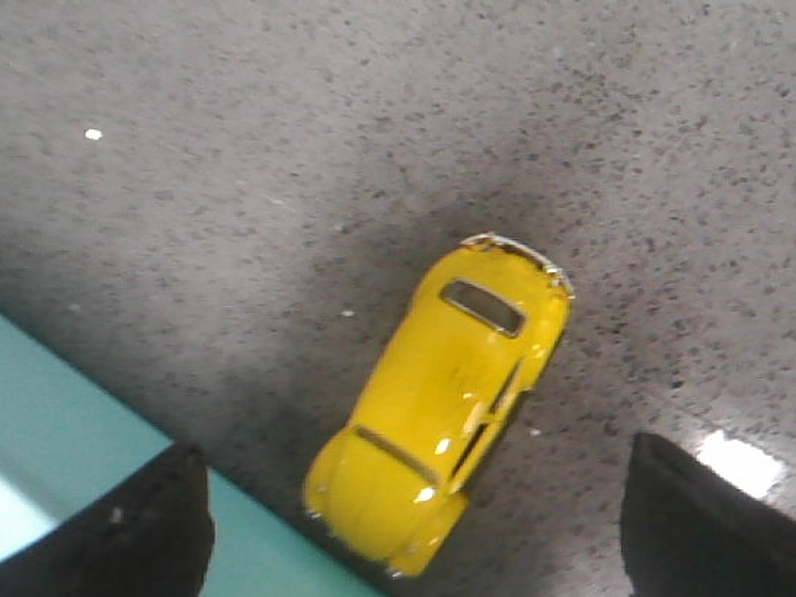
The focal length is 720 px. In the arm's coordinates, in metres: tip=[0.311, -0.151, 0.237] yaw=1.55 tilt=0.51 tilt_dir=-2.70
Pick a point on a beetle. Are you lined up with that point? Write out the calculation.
Beetle: at (438, 401)
Spot straight below the gripper: (475, 466)
Error right in the picture ~ -0.008 m
Error up in the picture ~ 0.018 m
Picture right, in the arm's axes = (cos(yaw), sin(yaw)) = (cos(1.55), sin(1.55)) = (0.021, 1.000)
Picture up, in the arm's axes = (-sin(yaw), cos(yaw)) = (-1.000, 0.021)
Move = error right * picture right + error up * picture up = -0.008 * (0.021, 1.000) + 0.018 * (-1.000, 0.021) = (-0.018, -0.008) m
Goal = tip + move = (0.311, -0.151) + (-0.018, -0.008) = (0.293, -0.159) m
Length of the move = sqrt((-0.018)**2 + (-0.008)**2) = 0.01970 m
Lined up (within 0.02 m)? 0.01970 < 0.02, so yes
